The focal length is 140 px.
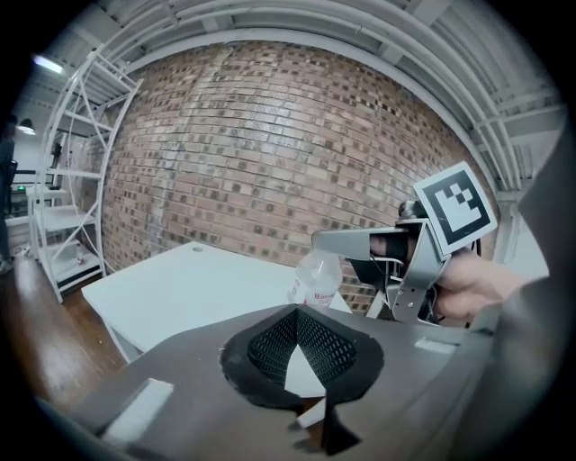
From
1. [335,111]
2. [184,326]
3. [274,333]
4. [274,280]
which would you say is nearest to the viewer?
[274,333]

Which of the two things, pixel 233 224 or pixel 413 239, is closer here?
pixel 413 239

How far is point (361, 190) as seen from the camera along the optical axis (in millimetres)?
696

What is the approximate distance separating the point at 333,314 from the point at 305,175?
2.233 ft

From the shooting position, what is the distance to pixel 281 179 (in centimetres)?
66.8

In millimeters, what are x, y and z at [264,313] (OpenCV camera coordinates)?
(-21, 65, 95)

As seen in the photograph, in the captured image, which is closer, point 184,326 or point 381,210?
point 184,326

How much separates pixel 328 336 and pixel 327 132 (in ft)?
2.797

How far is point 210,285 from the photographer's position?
1.264ft

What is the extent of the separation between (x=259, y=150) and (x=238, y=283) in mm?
639

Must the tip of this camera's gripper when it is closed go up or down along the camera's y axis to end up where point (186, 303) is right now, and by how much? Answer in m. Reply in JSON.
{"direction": "down", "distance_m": 0.136}

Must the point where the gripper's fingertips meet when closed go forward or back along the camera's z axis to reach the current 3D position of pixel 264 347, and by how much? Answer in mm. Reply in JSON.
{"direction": "back", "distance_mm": 44}

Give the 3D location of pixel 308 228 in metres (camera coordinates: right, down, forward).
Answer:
(0.090, -0.018, 0.714)

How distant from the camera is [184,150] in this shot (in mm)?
606

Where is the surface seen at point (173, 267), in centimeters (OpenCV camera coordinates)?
(-42.7, 13.2, 39.0)

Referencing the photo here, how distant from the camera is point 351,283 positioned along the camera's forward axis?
78.0 cm

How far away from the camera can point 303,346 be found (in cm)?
9.0

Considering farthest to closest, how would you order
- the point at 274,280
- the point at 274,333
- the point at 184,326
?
the point at 274,280 > the point at 184,326 > the point at 274,333

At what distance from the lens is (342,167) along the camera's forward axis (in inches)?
26.43

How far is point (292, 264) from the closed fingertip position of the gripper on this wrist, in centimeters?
64.2

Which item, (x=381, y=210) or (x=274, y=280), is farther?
(x=381, y=210)

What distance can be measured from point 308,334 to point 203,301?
0.360m

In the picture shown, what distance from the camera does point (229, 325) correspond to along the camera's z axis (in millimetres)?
78

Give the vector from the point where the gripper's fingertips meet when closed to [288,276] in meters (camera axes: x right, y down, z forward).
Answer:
(-0.021, 0.160, 0.507)

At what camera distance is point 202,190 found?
651mm

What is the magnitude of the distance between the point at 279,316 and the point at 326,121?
2.936 ft

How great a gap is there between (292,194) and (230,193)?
0.323 metres
